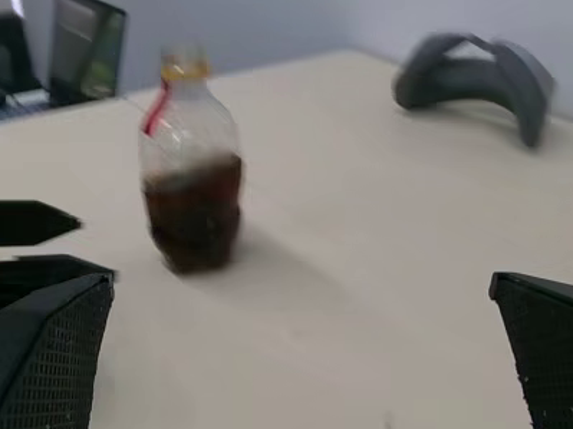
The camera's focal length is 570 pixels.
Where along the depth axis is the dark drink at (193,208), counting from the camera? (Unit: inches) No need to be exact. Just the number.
16

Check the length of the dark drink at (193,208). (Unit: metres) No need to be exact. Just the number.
0.16

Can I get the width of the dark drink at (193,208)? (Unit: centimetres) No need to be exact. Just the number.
7

